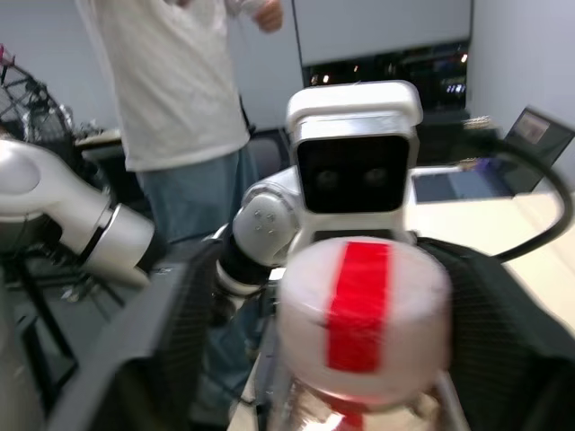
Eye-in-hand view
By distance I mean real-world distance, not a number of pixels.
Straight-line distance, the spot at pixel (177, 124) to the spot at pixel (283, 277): 88.3 centimetres.
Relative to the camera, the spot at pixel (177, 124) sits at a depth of 89.2 centimetres.
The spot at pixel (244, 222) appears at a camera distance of 27.4 centimetres.
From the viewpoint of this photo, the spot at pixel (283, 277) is 9.1 centimetres away.
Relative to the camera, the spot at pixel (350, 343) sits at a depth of 7.4 centimetres.
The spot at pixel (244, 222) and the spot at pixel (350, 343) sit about 20.6 centimetres from each other.
